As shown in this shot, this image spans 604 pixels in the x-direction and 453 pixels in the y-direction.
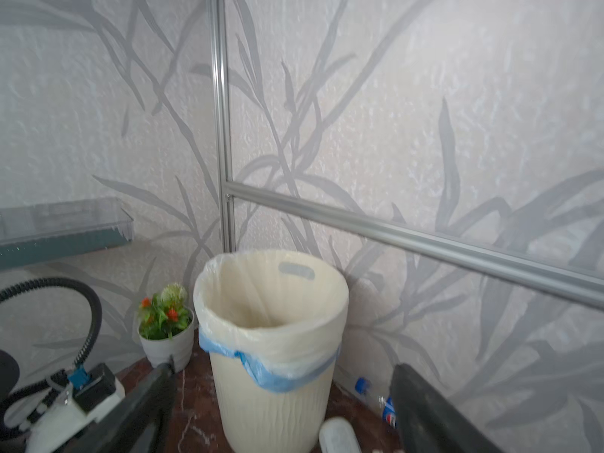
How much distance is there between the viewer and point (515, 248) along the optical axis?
0.400 m

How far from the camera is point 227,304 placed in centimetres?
51.2

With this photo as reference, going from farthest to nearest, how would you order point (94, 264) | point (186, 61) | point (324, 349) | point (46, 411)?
point (186, 61) → point (94, 264) → point (324, 349) → point (46, 411)

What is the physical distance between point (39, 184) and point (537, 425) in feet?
3.189

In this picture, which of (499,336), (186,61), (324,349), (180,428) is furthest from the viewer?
(186,61)

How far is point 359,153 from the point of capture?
0.516 meters

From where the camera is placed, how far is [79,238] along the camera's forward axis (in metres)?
0.476

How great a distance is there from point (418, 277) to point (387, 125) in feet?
0.879

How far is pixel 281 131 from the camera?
62.6 centimetres

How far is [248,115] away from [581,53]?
596 mm

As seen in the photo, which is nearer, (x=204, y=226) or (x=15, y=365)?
(x=15, y=365)

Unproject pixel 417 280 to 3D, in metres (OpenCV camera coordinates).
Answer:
(0.215, 0.096, 0.501)

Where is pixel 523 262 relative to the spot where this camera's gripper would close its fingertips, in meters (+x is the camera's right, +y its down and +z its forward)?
(0.308, -0.006, 0.281)

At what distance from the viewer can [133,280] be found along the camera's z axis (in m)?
0.656

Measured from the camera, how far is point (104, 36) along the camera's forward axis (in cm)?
49.9

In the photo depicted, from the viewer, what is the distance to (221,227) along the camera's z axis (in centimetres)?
83.2

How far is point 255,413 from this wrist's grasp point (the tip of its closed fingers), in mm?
388

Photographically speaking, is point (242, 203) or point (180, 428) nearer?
point (180, 428)

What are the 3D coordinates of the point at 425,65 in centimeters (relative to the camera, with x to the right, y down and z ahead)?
(18.9, -23.4, 41.6)

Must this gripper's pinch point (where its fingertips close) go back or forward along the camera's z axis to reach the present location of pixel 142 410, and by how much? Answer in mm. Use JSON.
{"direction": "back", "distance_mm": 25}

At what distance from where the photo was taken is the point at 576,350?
0.384 metres

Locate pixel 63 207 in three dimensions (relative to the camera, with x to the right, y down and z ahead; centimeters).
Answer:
(-51.5, -3.8, 50.6)

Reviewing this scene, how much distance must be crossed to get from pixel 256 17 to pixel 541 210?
25.84 inches

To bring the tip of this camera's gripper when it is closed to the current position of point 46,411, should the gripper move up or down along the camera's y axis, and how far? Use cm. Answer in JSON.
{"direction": "down", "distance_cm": 12.9}

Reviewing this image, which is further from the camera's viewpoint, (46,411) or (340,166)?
(340,166)

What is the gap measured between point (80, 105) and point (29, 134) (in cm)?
10.5

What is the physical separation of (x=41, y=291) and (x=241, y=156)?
0.559 metres
